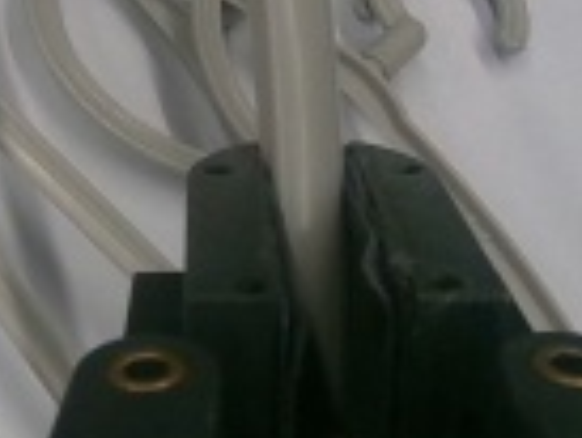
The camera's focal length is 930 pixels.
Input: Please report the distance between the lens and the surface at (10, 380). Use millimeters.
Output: around 247mm
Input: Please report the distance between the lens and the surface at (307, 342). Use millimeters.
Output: around 93mm
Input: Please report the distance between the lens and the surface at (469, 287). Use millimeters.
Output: around 79mm
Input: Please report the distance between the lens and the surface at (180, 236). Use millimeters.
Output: around 275mm
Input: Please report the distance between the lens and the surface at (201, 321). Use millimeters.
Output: around 75mm
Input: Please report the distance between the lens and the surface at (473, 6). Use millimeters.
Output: around 341mm
